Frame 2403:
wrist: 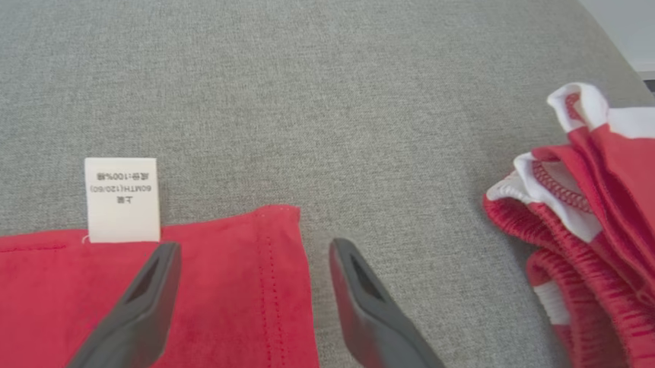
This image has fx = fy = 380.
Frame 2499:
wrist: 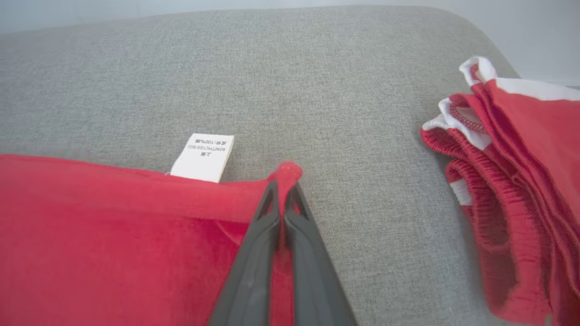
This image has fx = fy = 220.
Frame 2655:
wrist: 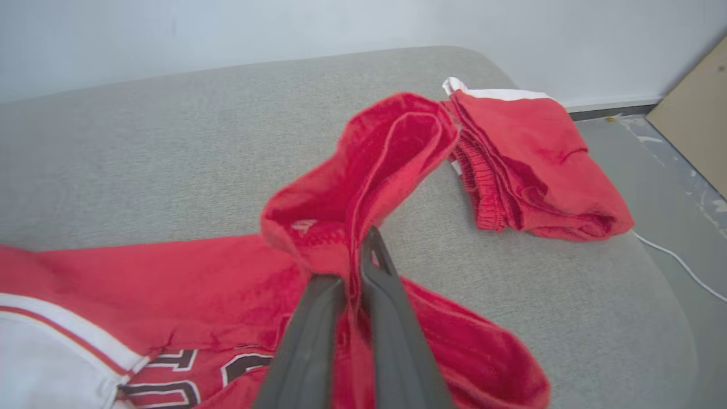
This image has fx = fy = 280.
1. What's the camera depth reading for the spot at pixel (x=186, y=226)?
It's roughly 233 millimeters from the lens.
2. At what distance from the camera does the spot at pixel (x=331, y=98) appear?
About 333 millimeters from the camera.
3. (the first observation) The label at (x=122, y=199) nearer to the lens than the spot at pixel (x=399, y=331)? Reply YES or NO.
NO
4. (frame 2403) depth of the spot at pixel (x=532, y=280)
Depth: 168 millimeters.
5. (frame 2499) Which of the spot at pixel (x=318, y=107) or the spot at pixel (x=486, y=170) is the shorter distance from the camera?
The spot at pixel (x=486, y=170), by the look of it.
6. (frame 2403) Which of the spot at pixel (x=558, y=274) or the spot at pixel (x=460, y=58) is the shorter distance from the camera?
That's the spot at pixel (x=558, y=274).
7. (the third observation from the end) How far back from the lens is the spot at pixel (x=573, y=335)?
I'd say 148 millimeters.
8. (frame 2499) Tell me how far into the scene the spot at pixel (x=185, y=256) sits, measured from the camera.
Maybe 126 millimeters.
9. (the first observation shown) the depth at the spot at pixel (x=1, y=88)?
It's 179 millimeters away.
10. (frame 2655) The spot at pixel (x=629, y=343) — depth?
Looks like 217 millimeters.
